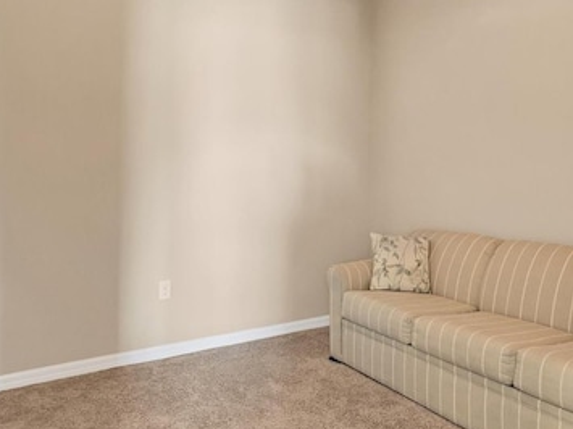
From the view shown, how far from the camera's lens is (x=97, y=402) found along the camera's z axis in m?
2.73

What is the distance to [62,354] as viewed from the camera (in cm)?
303

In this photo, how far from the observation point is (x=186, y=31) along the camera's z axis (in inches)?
131

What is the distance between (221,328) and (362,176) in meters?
1.68

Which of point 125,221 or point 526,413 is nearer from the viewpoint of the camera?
point 526,413

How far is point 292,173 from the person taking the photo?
3889 mm

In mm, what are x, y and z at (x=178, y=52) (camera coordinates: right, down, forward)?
(-721, -1081, 3304)

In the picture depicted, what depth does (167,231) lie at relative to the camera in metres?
3.36

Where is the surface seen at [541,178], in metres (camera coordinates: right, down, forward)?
(1.50, -0.22, 3.09)

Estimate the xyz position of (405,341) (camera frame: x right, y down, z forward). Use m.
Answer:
(0.63, 0.67, 2.82)

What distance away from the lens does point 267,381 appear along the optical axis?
9.97ft

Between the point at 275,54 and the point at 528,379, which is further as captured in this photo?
the point at 275,54

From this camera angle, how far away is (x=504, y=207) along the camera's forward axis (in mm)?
3309

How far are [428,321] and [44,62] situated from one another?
101 inches

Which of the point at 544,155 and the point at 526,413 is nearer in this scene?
the point at 526,413

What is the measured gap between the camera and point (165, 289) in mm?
3383

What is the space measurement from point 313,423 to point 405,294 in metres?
1.06

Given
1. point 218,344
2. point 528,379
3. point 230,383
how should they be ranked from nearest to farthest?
point 528,379 → point 230,383 → point 218,344

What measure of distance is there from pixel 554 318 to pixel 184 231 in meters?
2.20

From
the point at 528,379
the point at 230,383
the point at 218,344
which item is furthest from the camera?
the point at 218,344

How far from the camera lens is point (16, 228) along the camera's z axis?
284 cm

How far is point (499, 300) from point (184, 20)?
260 centimetres

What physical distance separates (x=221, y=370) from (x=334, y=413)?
2.70ft
